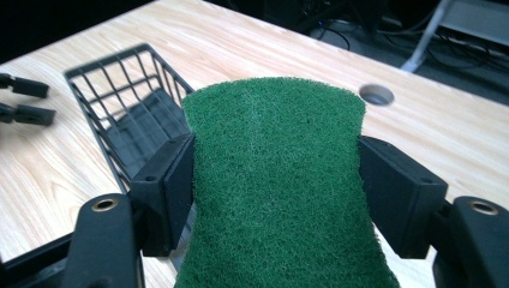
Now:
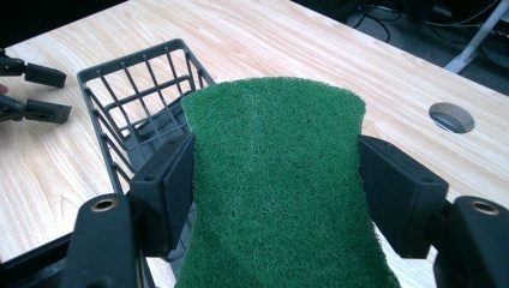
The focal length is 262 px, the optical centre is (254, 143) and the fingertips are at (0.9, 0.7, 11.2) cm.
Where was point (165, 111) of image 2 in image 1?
[138, 104]
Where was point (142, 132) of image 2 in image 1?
[121, 124]
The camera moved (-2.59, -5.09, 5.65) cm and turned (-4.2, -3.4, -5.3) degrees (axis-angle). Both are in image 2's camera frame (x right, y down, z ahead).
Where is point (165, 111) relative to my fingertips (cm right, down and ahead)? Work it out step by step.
Same point in image 1: (138, 104)
Lens distortion: small
Without the rotation = (138, 104) rotated by (4.2, 3.4, 5.3) degrees = (159, 75)
Shift in y = 75 - 111 = -36 px
Pixels from centre = 75 - 143 = -68 px
Depth = (focal length · move down - pixels from centre · move ahead) / shift = (262 · (-5.09) - (-68) · 5.65) / (-36) = (-1333.58 - (-384.2)) / (-36) = -949.38 / (-36) = 26.4 cm
Right of the camera = (x - centre x) · depth / focal length = (165 - 254) · 26.4 / 262 = -9.0 cm
Down from the camera = (y - centre y) · depth / focal length = (111 - 143) · 26.4 / 262 = -3.2 cm
From the fingertips = (right, down, depth) - fingertips = (-9.0, -3.2, 26.4) - (0.9, 0.7, 11.2) = (-9.9, -3.9, 15.2) cm
If I closed now, would that point be between the fingertips? no
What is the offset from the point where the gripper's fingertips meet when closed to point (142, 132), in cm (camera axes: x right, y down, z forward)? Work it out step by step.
Same point in image 1: (121, 124)
Lens distortion: small
Without the rotation = (121, 124) rotated by (4.2, 3.4, 5.3) degrees = (142, 94)
Shift in y = 94 - 132 = -38 px
Pixels from centre = 94 - 143 = -49 px
Depth = (focal length · move down - pixels from centre · move ahead) / shift = (262 · (-5.09) - (-49) · 5.65) / (-38) = (-1333.58 - (-276.85)) / (-38) = -1056.73 / (-38) = 27.8 cm
Right of the camera = (x - centre x) · depth / focal length = (142 - 254) · 27.8 / 262 = -11.9 cm
Down from the camera = (y - centre y) · depth / focal length = (132 - 143) · 27.8 / 262 = -1.2 cm
From the fingertips = (right, down, depth) - fingertips = (-11.9, -1.2, 27.8) - (0.9, 0.7, 11.2) = (-12.8, -1.9, 16.6) cm
If I closed now, would that point be between the fingertips? no
